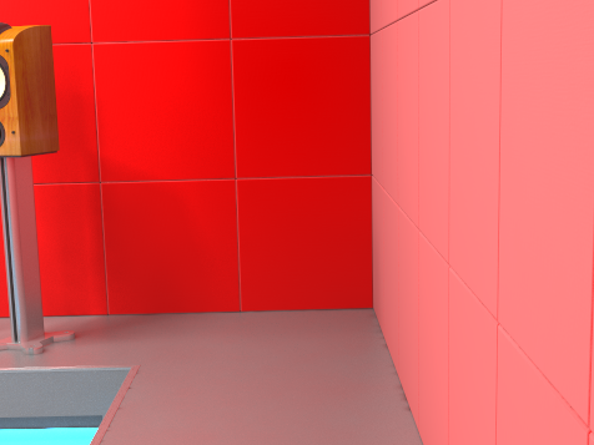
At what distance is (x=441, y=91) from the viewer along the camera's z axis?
2.18m

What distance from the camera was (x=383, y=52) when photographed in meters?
3.48

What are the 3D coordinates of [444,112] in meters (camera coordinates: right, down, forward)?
(0.28, -0.21, 2.13)

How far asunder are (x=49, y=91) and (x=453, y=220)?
78.2 inches

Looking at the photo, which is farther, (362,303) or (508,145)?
(362,303)

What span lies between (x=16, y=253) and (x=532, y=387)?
253 centimetres

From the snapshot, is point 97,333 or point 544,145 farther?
point 97,333

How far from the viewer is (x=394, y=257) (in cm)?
322

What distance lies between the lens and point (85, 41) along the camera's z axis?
158 inches

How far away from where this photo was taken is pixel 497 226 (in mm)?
1601

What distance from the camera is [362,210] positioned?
4102mm

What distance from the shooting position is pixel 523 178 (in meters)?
1.42

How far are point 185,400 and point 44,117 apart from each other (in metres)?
1.15

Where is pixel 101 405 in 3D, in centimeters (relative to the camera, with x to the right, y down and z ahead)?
(-60, 57, 338)

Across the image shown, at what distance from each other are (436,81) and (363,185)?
185 centimetres

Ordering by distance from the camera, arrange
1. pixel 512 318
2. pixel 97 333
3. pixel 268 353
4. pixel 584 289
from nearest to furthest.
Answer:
pixel 584 289, pixel 512 318, pixel 268 353, pixel 97 333

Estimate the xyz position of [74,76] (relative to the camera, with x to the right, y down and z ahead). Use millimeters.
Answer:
(-805, -525, 4035)

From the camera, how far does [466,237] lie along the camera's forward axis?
1891mm

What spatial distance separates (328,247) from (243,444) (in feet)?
5.19

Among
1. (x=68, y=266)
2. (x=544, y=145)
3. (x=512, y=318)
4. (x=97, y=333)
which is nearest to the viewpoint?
(x=544, y=145)

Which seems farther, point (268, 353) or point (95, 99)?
point (95, 99)

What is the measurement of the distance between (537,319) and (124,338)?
2.59 metres

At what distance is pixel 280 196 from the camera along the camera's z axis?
410 cm
